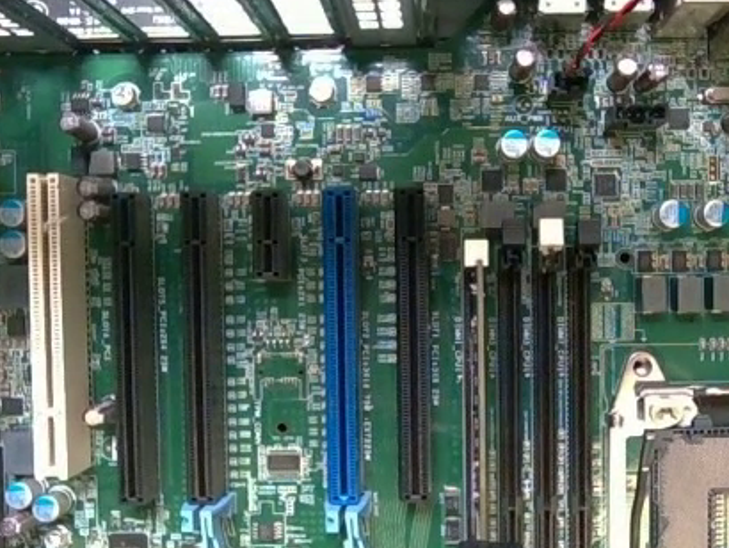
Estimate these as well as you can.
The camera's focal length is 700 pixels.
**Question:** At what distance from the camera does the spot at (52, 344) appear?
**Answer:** 20.4cm.

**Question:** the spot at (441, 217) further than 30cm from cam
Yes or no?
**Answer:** No.

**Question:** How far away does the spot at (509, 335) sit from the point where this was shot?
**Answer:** 20.4cm.

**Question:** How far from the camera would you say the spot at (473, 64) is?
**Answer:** 20.8cm.

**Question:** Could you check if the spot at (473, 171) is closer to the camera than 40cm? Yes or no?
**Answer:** Yes.

